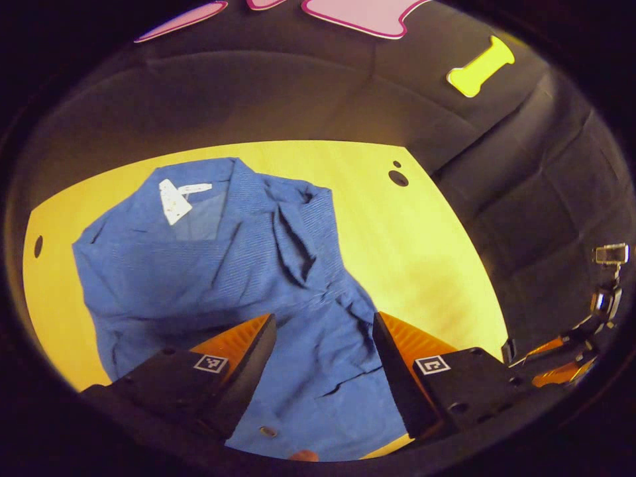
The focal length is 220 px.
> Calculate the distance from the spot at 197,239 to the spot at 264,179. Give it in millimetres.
160 millimetres
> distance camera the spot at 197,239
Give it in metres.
0.266 metres
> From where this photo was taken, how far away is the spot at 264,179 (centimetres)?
34.4 centimetres
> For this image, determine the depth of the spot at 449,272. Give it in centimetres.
34.8 centimetres
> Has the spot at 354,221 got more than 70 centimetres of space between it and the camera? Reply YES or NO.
NO
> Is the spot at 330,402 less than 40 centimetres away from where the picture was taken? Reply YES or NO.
YES
